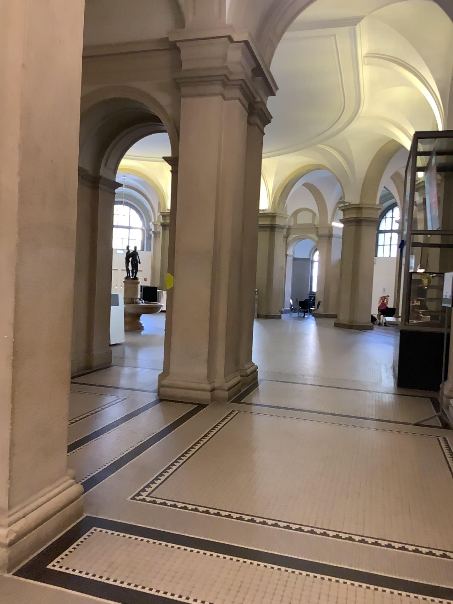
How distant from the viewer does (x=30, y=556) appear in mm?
2727

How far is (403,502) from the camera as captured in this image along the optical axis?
372 centimetres

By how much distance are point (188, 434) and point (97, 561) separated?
88.6 inches

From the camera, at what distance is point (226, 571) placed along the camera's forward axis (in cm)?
272

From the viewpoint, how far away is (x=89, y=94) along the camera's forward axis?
3348mm

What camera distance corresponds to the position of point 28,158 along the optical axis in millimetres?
2775

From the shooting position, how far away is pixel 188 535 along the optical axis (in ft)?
10.1

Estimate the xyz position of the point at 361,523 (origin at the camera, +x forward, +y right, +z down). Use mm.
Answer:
(3342, 900, 1518)

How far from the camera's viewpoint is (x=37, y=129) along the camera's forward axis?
2809 mm

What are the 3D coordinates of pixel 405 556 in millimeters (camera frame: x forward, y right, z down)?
(2963, 1062, 1541)

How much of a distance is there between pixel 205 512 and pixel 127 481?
75cm

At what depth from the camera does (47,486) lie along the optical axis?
2.99 metres

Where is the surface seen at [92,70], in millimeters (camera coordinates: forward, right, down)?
(3287, -873, -1469)

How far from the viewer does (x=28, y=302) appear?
2754 mm

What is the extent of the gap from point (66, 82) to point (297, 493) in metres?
3.20

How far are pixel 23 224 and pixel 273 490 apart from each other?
2.59m
